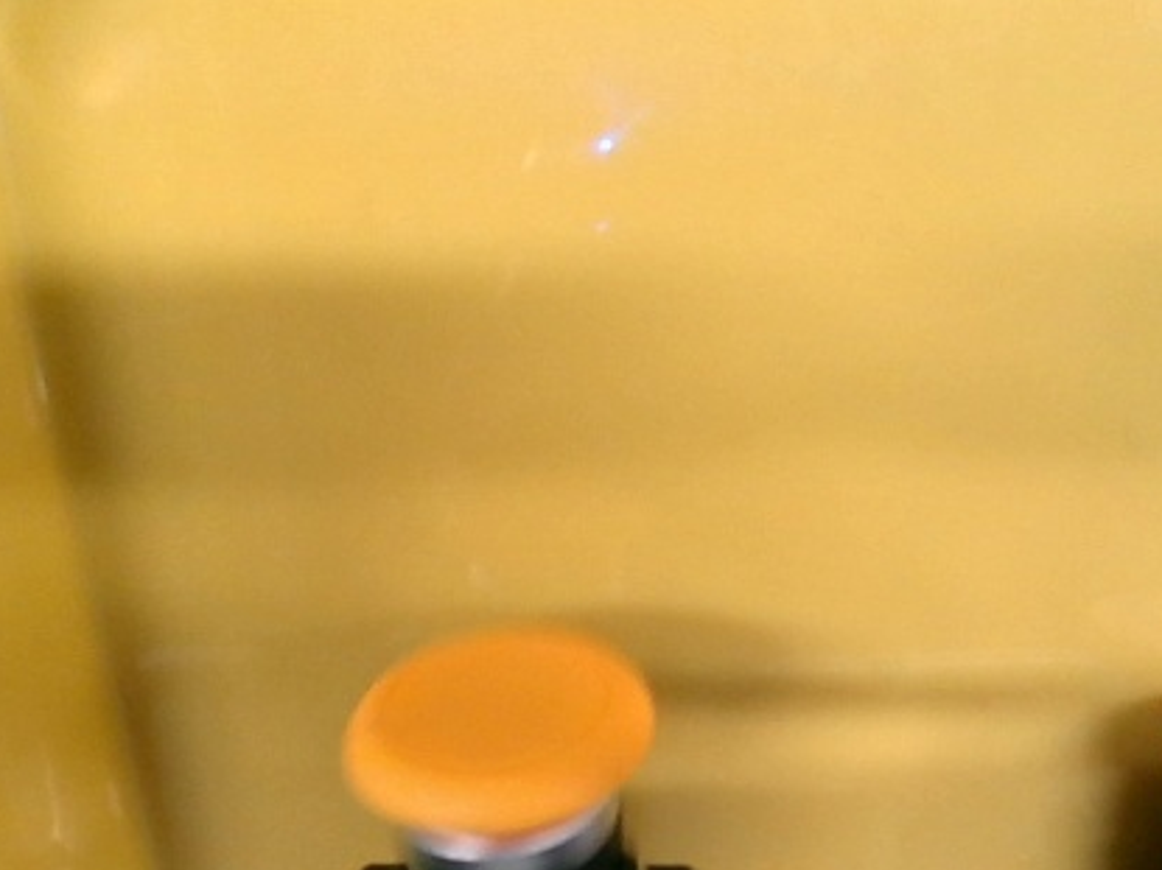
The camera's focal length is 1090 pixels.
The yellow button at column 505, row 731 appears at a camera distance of 5 in.
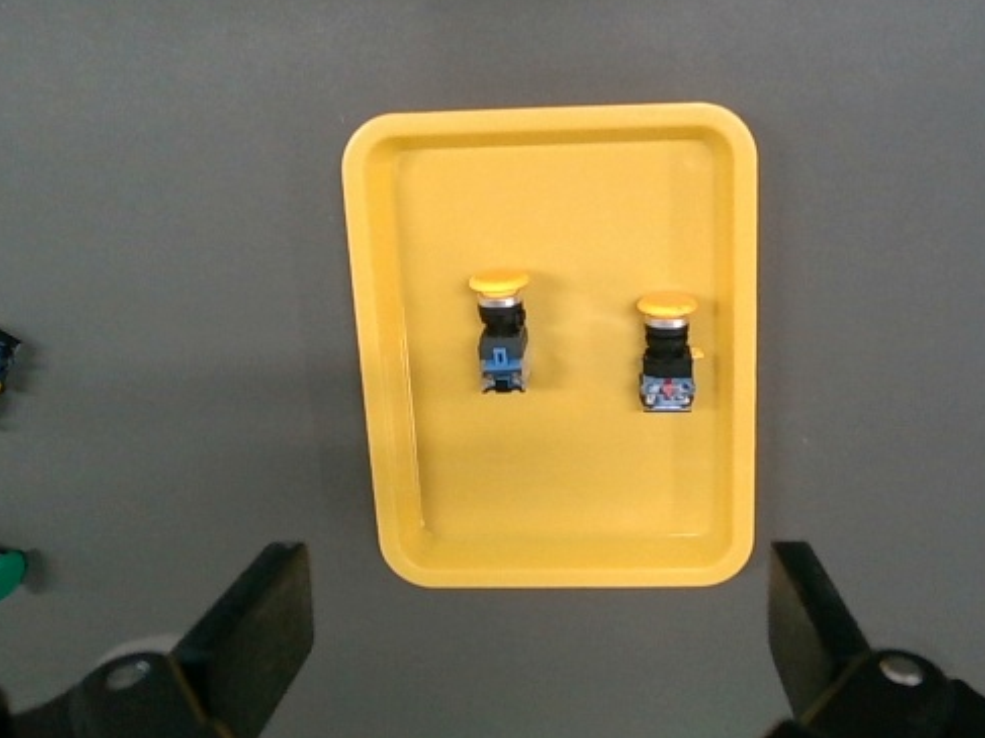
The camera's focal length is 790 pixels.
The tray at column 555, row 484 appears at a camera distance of 23 in.
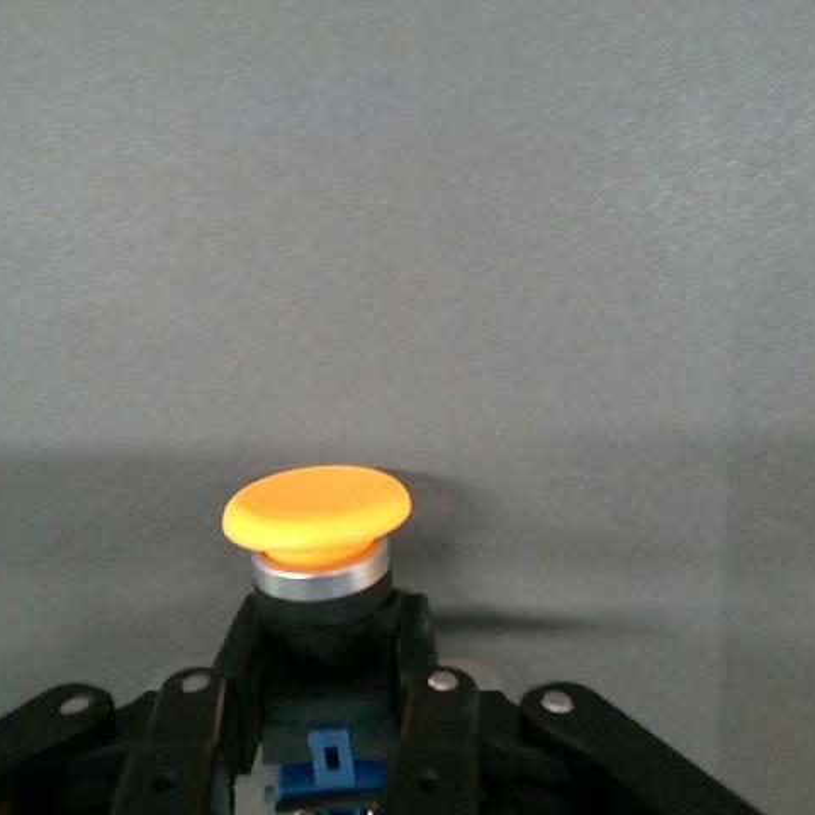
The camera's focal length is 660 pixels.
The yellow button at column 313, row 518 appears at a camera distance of 5 in.
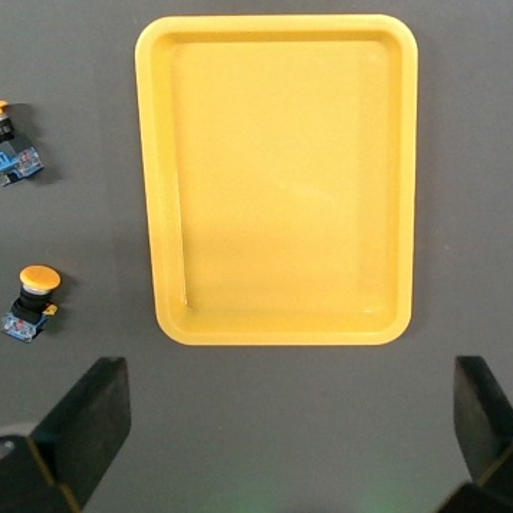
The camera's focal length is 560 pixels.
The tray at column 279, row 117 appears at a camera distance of 22 in.
